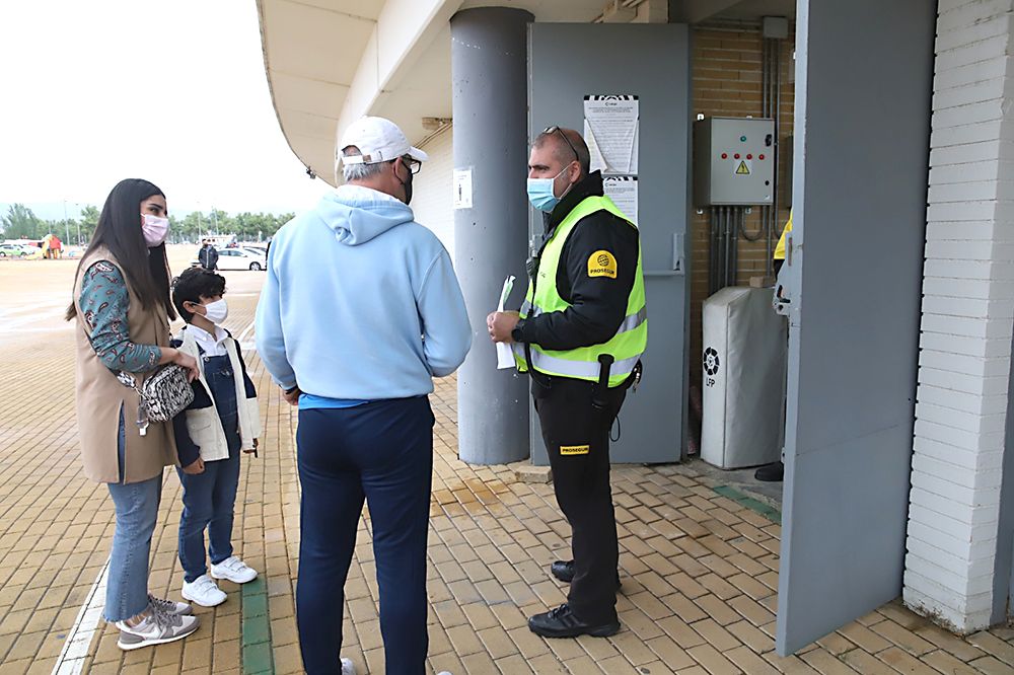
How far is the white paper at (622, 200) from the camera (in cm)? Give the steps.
Edges: (634, 176), (634, 224)
Real span ≈ 31.0 cm
Span in the image = 224 − 176 = 48 px
Focal length ≈ 730 px
Distance from the camera = focal length × real span / span in the image = 730 × 31.0 / 48 = 471.5 cm
